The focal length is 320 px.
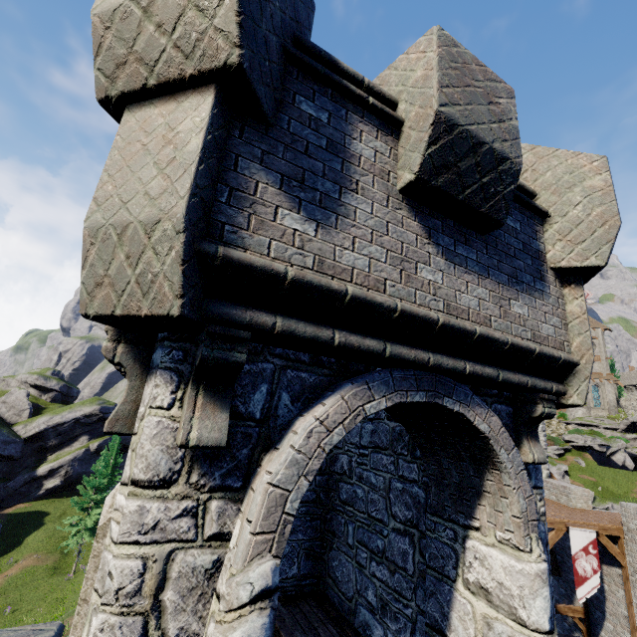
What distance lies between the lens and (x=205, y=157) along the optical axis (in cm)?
221

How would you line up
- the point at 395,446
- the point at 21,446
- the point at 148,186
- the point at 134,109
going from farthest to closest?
the point at 21,446 > the point at 395,446 > the point at 134,109 > the point at 148,186

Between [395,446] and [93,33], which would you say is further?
[395,446]

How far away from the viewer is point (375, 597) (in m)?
5.11

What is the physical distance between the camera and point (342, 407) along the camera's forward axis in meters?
2.70

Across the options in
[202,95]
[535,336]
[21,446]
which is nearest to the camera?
[202,95]

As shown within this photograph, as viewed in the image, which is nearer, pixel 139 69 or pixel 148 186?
pixel 148 186

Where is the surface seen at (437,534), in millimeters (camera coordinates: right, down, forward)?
(1616, 2942, 4328)

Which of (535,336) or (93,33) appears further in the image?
(535,336)

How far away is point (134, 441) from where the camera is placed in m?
2.30

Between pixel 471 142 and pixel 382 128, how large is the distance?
0.91m

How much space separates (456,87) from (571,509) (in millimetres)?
21578

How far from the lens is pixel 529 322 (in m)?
3.90

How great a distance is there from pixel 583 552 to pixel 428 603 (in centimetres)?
1510

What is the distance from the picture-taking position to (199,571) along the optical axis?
2.21m

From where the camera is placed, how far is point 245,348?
7.61 feet

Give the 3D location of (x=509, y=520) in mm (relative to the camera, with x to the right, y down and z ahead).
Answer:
(2135, 2258, 3568)

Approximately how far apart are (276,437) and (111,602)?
4.56ft

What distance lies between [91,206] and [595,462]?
58.7 meters

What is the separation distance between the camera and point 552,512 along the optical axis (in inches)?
607

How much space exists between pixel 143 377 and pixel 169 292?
3.36 feet

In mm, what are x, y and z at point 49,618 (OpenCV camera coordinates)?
(-20776, 23157, 24578)

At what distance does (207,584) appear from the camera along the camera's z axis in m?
2.21
